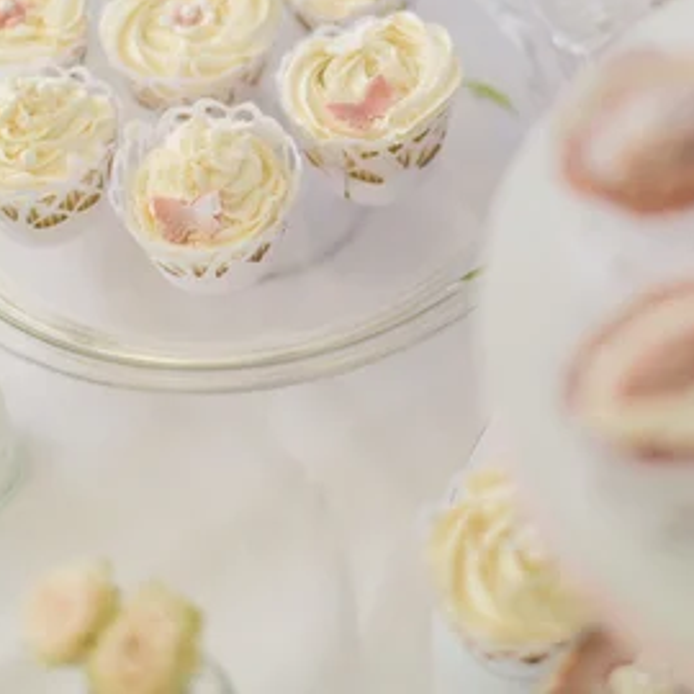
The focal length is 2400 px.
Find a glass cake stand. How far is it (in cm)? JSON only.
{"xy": [320, 253], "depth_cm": 96.4}
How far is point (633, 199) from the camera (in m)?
0.717
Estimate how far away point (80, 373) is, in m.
0.921
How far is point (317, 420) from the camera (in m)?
0.943
